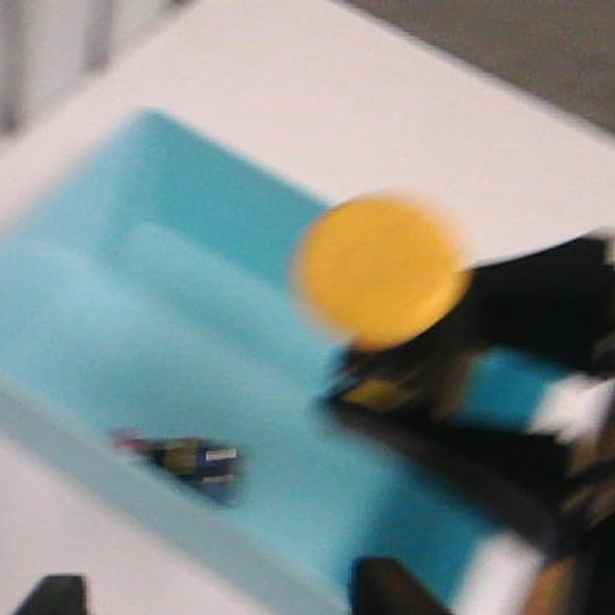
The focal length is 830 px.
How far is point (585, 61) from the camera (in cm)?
82.2
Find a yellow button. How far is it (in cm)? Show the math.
Position in the image: (379, 269)
Edge pixels: (325, 214), (433, 323)
Span in the image = √((433 - 325)² + (323 - 214)²) = 153 px
Real span ≈ 3.6 cm
Distance from the camera = focal length · real span / span in the image = 830 · 3.6 / 153 = 19.5 cm
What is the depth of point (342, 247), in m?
0.191
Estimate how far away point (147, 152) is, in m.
0.570
